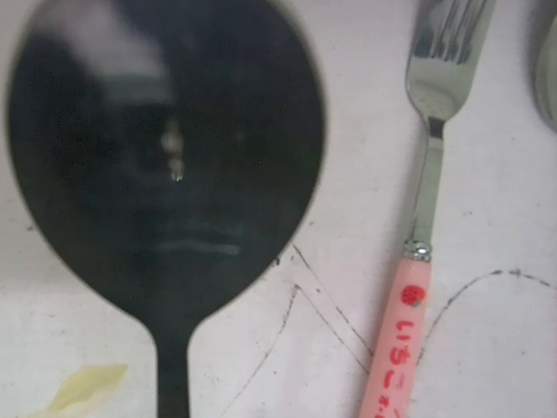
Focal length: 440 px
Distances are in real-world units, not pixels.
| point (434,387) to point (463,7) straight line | 13 cm. |
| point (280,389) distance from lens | 16 cm. |
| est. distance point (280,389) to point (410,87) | 11 cm. |
